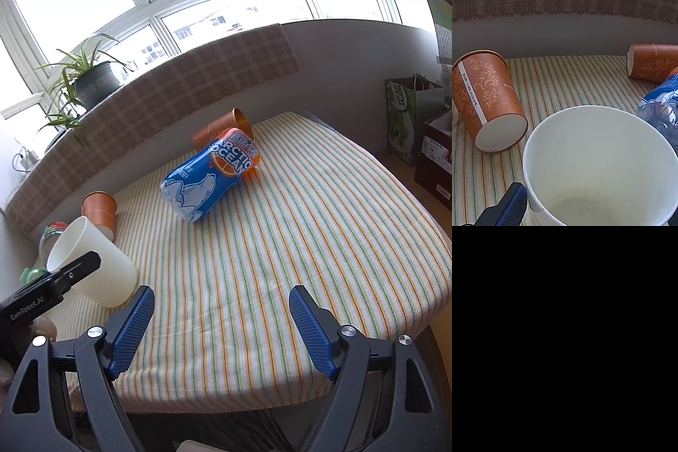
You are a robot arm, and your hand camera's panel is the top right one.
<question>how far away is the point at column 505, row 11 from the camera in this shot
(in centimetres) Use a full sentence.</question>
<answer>The depth of the point at column 505, row 11 is 31.5 centimetres.</answer>
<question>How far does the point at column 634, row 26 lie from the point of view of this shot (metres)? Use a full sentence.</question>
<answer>Relative to the camera, the point at column 634, row 26 sits at a depth of 0.402 metres.</answer>
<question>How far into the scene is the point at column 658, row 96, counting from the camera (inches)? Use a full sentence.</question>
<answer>The point at column 658, row 96 lies at roughly 7.9 inches from the camera.</answer>
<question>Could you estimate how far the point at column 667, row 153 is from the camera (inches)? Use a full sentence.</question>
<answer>Along the camera's viewing axis, the point at column 667, row 153 is 3.9 inches out.</answer>
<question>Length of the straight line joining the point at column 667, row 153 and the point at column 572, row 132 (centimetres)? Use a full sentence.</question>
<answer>A straight line from the point at column 667, row 153 to the point at column 572, row 132 would be 5.3 centimetres long.</answer>
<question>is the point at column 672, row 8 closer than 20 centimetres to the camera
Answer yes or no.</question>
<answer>no</answer>
